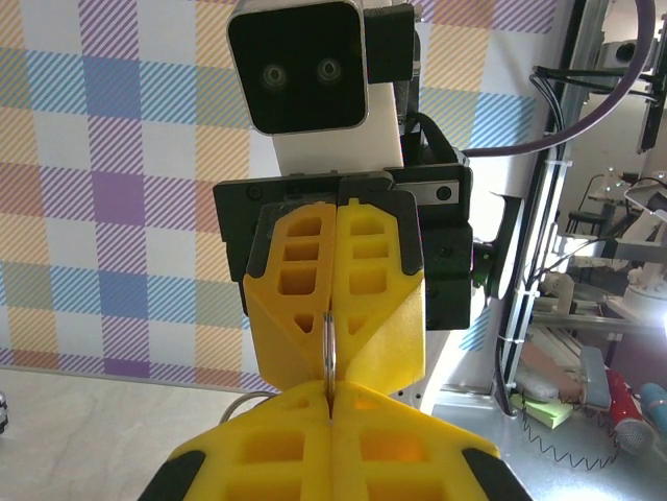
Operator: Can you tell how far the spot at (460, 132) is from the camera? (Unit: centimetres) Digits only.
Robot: 63.8
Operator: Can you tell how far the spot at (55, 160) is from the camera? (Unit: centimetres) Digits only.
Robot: 67.4
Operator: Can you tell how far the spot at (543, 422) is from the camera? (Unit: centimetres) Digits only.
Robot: 66.8
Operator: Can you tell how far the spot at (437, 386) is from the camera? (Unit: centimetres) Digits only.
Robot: 43.8
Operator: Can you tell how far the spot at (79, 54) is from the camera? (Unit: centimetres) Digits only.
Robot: 62.5
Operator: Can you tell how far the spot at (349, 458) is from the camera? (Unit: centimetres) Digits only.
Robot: 6.2
